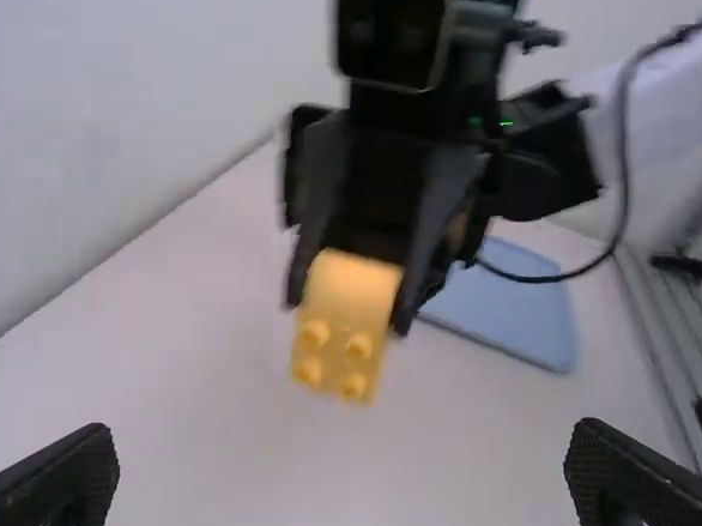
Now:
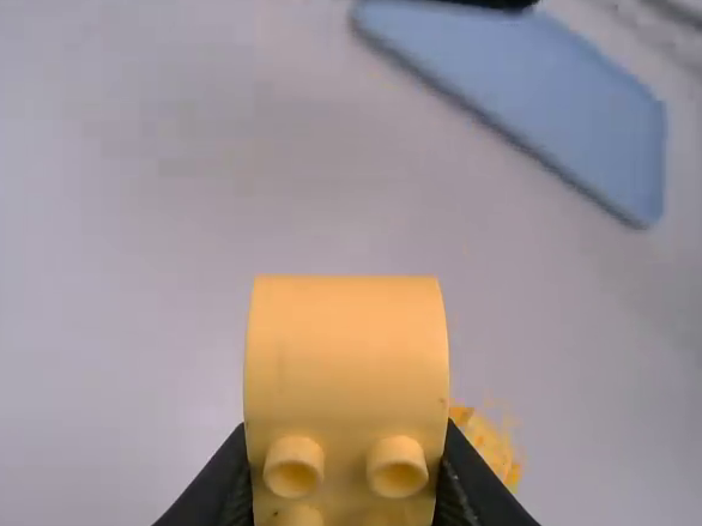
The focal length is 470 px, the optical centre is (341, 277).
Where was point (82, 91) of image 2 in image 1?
[104, 366]
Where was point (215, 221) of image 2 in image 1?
[218, 450]
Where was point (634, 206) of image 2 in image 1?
[558, 350]
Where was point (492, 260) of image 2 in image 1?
[449, 428]
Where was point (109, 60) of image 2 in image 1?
[122, 336]
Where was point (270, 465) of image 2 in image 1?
moved
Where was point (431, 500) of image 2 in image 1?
on the gripper
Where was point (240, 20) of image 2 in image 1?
[216, 279]
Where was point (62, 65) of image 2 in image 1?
[89, 349]
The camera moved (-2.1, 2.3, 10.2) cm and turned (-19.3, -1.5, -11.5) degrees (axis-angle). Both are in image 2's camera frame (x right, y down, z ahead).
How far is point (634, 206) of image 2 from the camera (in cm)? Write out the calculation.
In image 1: (558, 350)
Lens distortion: small
With the camera's turn undone = (558, 350) rotated by (19.3, 1.5, 11.5) degrees = (568, 235)
Shift in x = 568 - 634 = -66 px
Pixels from centre = 568 - 341 = 227 px
Depth = (focal length * move right - pixels from centre * move ahead) / shift = (470 * (-2.1) - 227 * 10.2) / (-66) = (-987 - 2315.4) / (-66) = -3302.4 / (-66) = 50.0 cm
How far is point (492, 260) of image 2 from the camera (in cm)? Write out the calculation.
In image 1: (449, 428)
Lens distortion: small
With the camera's turn undone = (449, 428) rotated by (19.3, 1.5, 11.5) degrees = (440, 285)
Shift in x = 440 - 492 = -52 px
Pixels from centre = 440 - 341 = 99 px
Depth = (focal length * move right - pixels from centre * move ahead) / shift = (470 * (-2.1) - 99 * 10.2) / (-52) = (-987 - 1009.8) / (-52) = -1996.8 / (-52) = 38.4 cm
